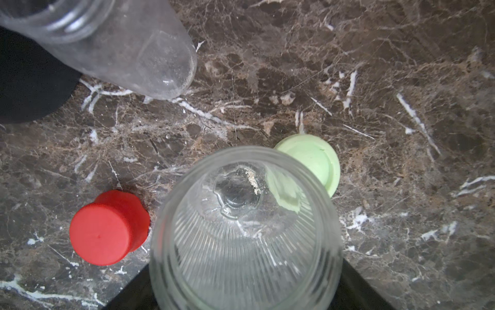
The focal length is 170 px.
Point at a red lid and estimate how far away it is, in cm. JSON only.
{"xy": [104, 228], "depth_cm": 17.7}
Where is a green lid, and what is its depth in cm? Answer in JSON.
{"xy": [313, 158], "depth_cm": 19.4}
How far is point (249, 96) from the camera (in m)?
0.195
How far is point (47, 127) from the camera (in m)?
0.196
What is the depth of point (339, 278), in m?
0.069
